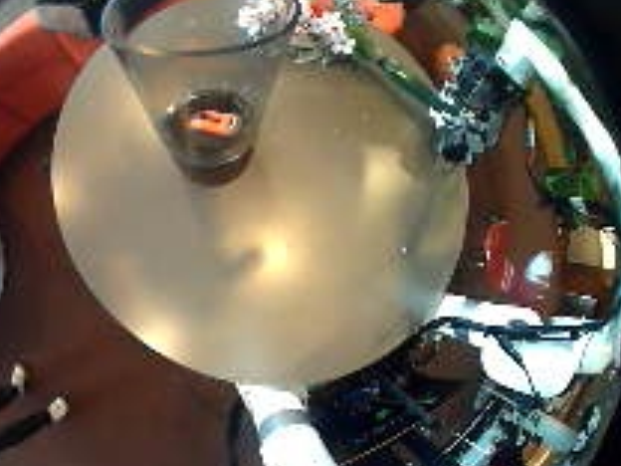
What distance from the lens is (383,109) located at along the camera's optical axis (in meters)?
0.459

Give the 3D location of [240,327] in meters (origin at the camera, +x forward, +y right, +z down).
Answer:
(0.315, -0.104, 0.147)

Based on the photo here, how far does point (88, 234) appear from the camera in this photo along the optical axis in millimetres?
227

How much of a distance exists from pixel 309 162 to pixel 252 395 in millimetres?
434

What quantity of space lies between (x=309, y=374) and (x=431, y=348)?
41.4 centimetres

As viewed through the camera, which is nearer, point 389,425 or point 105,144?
point 105,144

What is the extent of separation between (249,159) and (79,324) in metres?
1.280

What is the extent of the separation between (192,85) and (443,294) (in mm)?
595

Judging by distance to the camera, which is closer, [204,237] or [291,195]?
[204,237]

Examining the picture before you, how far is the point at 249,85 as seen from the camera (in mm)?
125

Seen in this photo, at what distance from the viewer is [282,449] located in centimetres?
21.7

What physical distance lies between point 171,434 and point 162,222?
1421mm

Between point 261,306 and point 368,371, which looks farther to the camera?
point 368,371

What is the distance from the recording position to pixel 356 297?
1.316 feet

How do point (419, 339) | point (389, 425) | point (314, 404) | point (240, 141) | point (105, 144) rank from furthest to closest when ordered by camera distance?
point (419, 339) → point (314, 404) → point (389, 425) → point (105, 144) → point (240, 141)

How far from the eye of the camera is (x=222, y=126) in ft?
0.513

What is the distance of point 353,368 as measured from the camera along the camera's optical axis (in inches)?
15.66

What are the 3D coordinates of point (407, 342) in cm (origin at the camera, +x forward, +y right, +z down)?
(53.9, 26.6, 26.9)

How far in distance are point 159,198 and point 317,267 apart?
273mm

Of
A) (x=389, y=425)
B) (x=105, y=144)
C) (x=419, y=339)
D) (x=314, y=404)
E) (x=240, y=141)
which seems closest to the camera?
(x=240, y=141)

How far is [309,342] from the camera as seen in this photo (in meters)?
0.360

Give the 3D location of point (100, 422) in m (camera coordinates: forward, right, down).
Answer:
(0.619, -1.181, 1.146)

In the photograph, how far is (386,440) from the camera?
1.054ft
